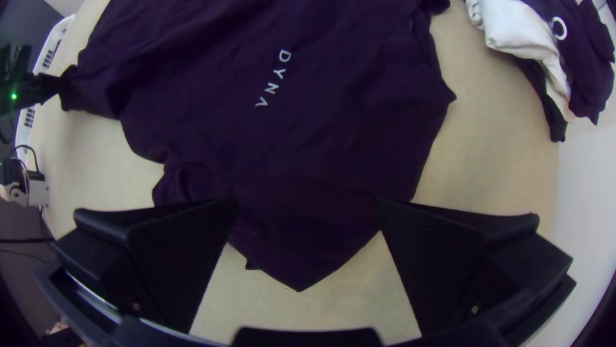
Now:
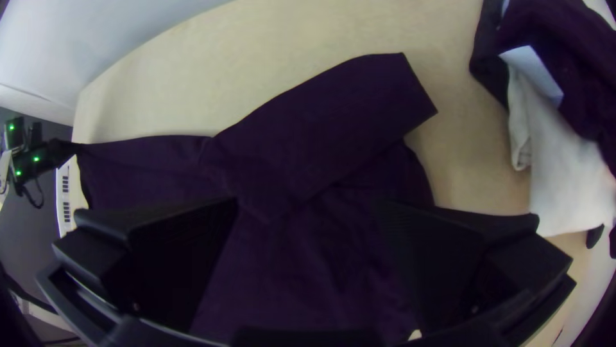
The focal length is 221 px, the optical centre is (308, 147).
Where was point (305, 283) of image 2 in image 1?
[329, 25]
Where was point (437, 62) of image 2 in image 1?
out of view
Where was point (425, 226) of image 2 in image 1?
on the gripper
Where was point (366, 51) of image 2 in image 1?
out of view
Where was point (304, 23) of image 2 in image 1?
out of view
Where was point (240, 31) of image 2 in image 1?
out of view
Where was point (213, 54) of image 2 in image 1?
out of view
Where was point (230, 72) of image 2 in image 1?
out of view
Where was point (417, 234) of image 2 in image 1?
on the gripper
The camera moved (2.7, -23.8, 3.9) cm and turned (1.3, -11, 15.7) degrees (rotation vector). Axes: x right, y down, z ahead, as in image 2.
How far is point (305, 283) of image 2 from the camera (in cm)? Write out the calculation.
In image 1: (329, 25)
Lens distortion: too large to triangulate
Depth by eye ≈ 15.9 cm
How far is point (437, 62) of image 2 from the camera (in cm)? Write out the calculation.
In image 1: out of view, so can't triangulate
Depth by eye ≈ 16.0 cm
